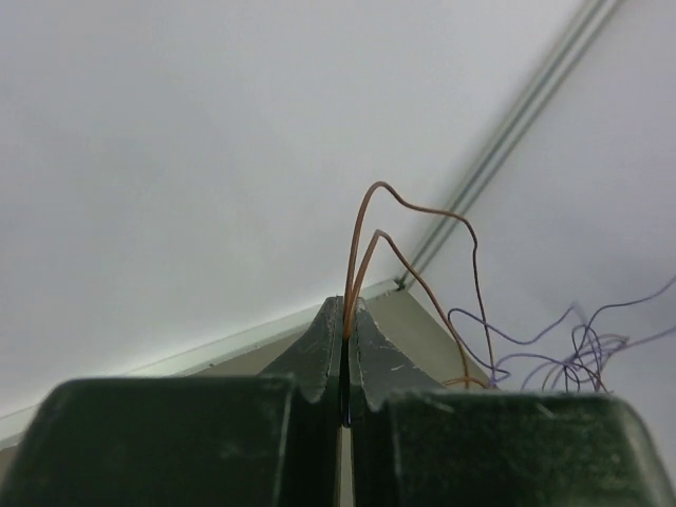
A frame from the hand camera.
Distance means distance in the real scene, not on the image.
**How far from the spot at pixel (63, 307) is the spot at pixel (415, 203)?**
18.9 inches

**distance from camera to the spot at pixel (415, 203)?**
25.5 inches

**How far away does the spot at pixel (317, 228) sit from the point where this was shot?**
20.0 inches

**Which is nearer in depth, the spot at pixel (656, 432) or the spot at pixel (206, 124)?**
the spot at pixel (206, 124)

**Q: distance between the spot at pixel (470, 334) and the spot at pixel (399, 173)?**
14.5 inches

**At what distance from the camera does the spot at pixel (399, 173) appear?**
21.6 inches

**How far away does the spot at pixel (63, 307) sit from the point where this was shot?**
13.2 inches

